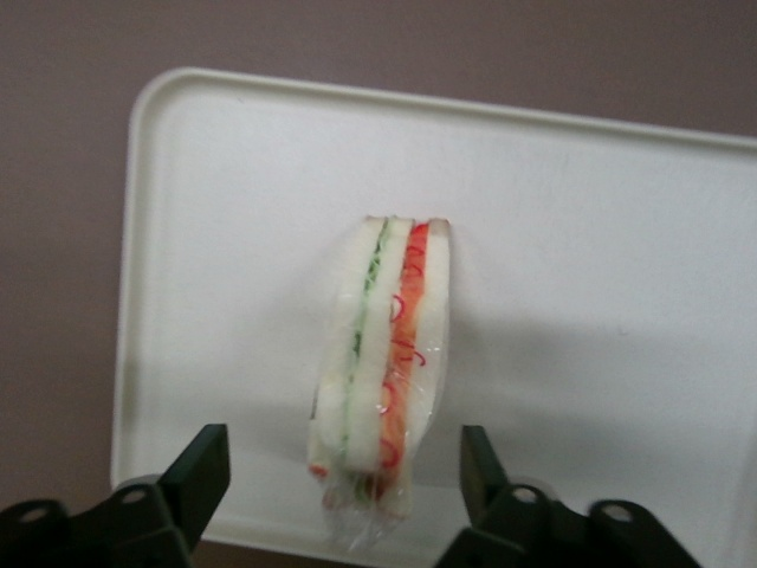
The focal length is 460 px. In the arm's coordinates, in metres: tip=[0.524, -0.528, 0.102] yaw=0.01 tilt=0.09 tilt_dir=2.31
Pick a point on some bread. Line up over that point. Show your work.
Bread: pixel (345, 473)
Where the gripper would land: (352, 419)
Offset right in the image ≈ -0.003 m
Offset up in the image ≈ -0.023 m
Image right, in the arm's axes = (cos(yaw), sin(yaw)) = (cos(0.01), sin(0.01)) = (1.000, 0.010)
Image up, in the arm's axes = (-sin(yaw), cos(yaw)) = (-0.010, 1.000)
Move = offset right · image right + offset up · image up = -0.003 · (1.000, 0.010) + (-0.023) · (-0.010, 1.000) = (-0.003, -0.023) m
New position = tip + move = (0.524, -0.528) + (-0.003, -0.023) = (0.521, -0.551) m
Distance to move = √((-0.003)² + (-0.023)²) = 0.023 m
Lined up before the move (within 0.02 m)? 0.023 ≥ 0.02, so no
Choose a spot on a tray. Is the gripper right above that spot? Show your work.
Tray: pixel (591, 237)
Where the gripper would land: (352, 419)
Offset right in the image ≈ 0.121 m
Offset up in the image ≈ 0.070 m
Image right, in the arm's axes = (cos(yaw), sin(yaw)) = (cos(0.01), sin(0.01)) = (1.000, 0.010)
Image up, in the arm's axes = (-sin(yaw), cos(yaw)) = (-0.010, 1.000)
Move = offset right · image right + offset up · image up = 0.121 · (1.000, 0.010) + 0.070 · (-0.010, 1.000) = (0.120, 0.071) m
New position = tip + move = (0.524, -0.528) + (0.120, 0.071) = (0.644, -0.457) m
Distance to move = √(0.120² + 0.071²) = 0.139 m
Lined up (within 0.02 m)? 0.139 ≥ 0.02, so no
